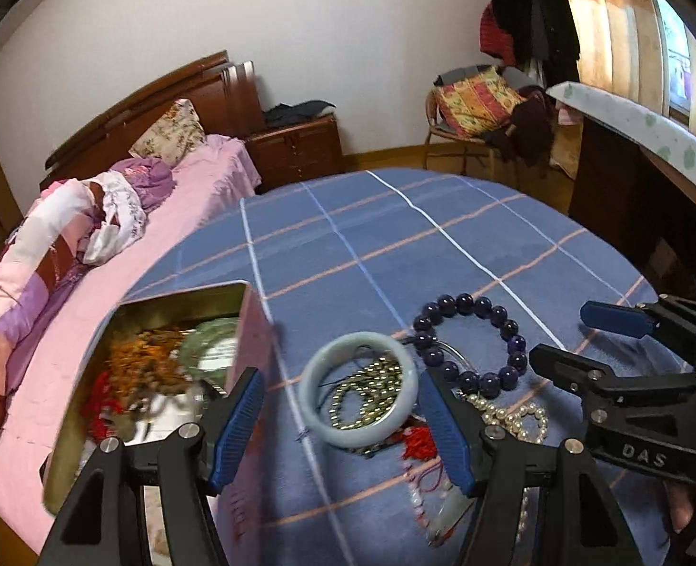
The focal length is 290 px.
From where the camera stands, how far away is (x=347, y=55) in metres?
1.534

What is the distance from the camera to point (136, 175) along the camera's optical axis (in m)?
0.906

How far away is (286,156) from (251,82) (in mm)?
544

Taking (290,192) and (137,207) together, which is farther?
(137,207)

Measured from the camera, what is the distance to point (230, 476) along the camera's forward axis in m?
0.066

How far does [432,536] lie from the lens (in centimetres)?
9.8

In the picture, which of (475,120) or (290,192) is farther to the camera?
(475,120)

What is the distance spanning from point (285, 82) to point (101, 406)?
204.3cm

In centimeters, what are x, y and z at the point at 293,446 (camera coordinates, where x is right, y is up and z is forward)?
(-3.2, -9.7, 15.3)

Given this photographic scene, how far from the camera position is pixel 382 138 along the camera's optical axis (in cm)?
198.7

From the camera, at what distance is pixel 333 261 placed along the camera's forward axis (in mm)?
272

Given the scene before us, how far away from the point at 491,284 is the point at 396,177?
216mm

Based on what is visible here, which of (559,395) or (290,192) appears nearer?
(559,395)

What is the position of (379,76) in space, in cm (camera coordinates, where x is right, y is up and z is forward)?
(22.9, 143.9, 167.2)

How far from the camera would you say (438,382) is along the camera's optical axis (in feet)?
0.328

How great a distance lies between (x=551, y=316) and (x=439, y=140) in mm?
2212

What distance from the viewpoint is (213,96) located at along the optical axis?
4.487 ft

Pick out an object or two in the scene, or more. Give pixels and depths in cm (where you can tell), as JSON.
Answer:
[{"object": "pale jade bangle", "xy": [311, 388]}, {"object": "gold bead chain", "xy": [365, 391]}, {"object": "open pink tin box", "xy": [246, 349], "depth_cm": 16.5}, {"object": "dark purple bead bracelet", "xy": [503, 320]}]
